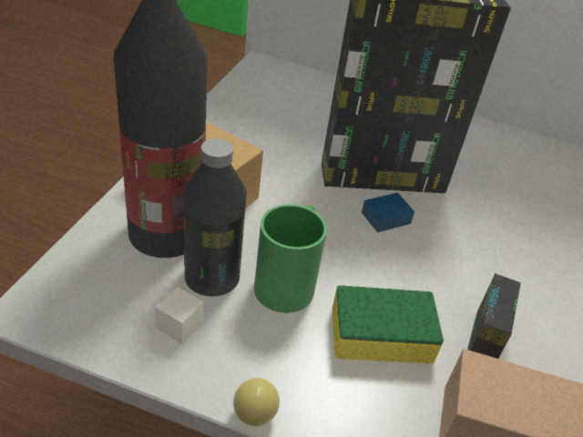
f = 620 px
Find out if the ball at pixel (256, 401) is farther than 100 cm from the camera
no
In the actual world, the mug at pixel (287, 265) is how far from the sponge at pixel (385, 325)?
11.8 cm
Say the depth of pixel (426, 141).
81.8 cm
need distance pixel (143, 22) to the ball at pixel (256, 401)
35.4 cm
